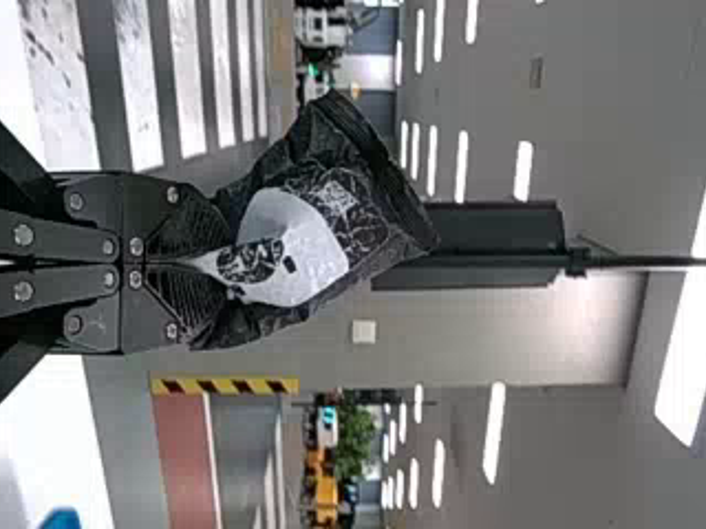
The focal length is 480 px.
Q: camera to the point at <691, 373> distance pls
Use meters.
A: Maybe 2.10m.
Q: How much further away from here is the point at <512, 135> than the point at <662, 153>? Use meters.
A: 2.17m.
Q: The point at <14, 120> closer than 0.4m to the lens? Answer yes or no.
A: No.
Q: Which one is more distant from the lens: the point at <173, 106> or the point at <504, 316>?
A: The point at <173, 106> lies farther out.
Q: Is it more than 0.8m from the camera to the point at <519, 243>? Answer yes or no.
A: Yes.
Q: What's the spatial distance between the point at <173, 106> and the point at <662, 153>? Use meters.
A: Around 2.77m.
